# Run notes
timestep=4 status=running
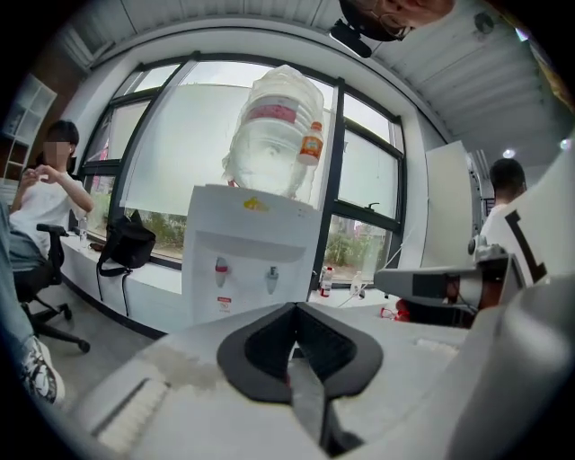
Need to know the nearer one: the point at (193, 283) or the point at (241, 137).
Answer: The closer one is the point at (193, 283).
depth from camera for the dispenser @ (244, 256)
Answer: 0.292 m, roughly.
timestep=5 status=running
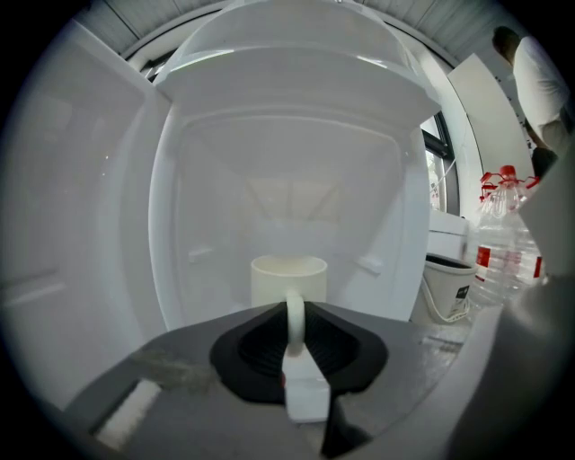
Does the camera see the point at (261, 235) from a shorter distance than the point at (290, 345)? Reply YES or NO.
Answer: NO
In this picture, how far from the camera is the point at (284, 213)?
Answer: It's 0.292 m away.
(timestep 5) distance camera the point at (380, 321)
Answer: About 0.062 m.
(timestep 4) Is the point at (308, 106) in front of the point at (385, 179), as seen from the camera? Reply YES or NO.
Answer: YES
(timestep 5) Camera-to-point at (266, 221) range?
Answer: Roughly 0.293 m from the viewpoint.
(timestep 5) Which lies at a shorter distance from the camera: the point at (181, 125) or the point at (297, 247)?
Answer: The point at (181, 125) is closer to the camera.
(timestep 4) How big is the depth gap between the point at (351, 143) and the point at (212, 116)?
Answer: 0.216 m farther.
